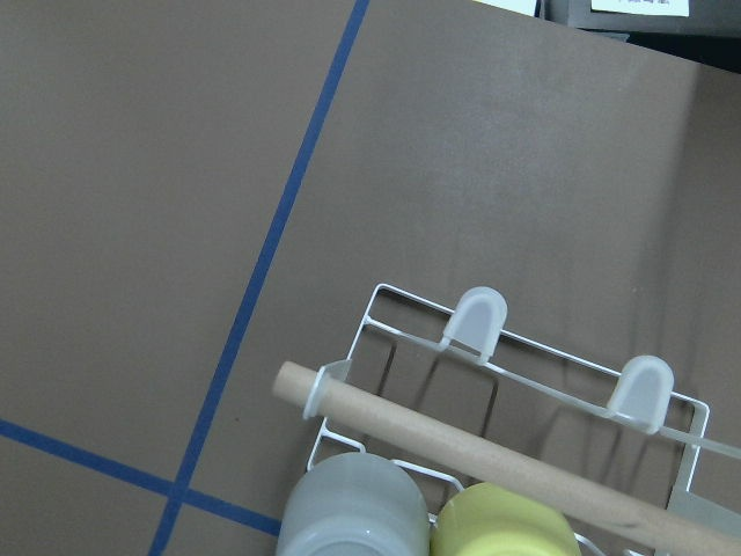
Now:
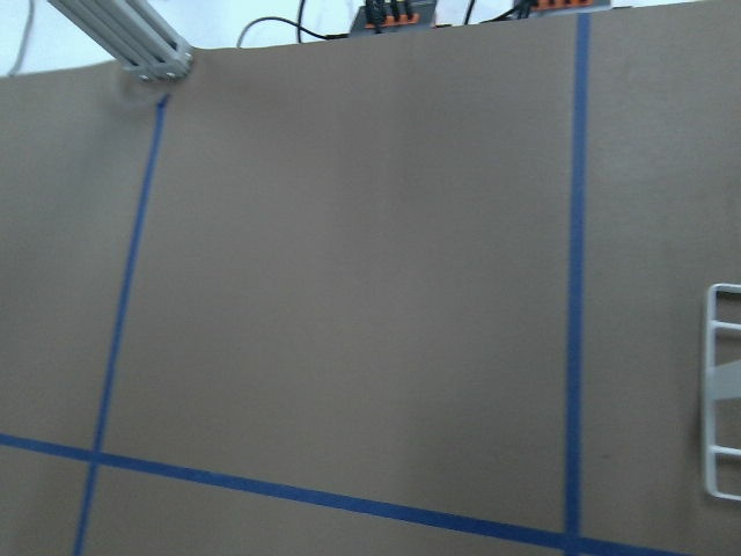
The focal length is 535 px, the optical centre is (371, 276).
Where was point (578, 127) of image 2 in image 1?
[322, 93]
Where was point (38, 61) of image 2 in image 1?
out of view
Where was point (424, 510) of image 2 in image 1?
[49, 437]
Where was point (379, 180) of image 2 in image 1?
[108, 80]
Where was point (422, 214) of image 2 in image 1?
[141, 133]
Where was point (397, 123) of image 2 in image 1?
[147, 24]
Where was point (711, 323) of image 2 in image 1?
[365, 318]
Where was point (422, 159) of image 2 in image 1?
[160, 73]
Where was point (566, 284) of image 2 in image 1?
[257, 247]
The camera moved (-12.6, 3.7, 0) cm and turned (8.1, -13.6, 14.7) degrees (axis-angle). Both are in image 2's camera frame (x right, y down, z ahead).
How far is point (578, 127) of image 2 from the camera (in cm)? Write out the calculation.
Match in image 1: (322, 93)
Lens distortion: small
Without the rotation = (322, 93) rotated by (-8.1, 13.6, -14.7) degrees = (414, 176)
Disparity in x = 414 - 578 = -164 px
Pixels from centre = 414 - 371 = 43 px
Depth = (focal length * move right - pixels from centre * move ahead) / disparity = (535 * (-12.6) - 43 * 0) / (-164) = (-6741 - 0) / (-164) = -6741 / (-164) = 41.1 cm
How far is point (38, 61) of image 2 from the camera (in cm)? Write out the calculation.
Match in image 1: out of view, so can't triangulate
Estimated depth ~ 79.3 cm
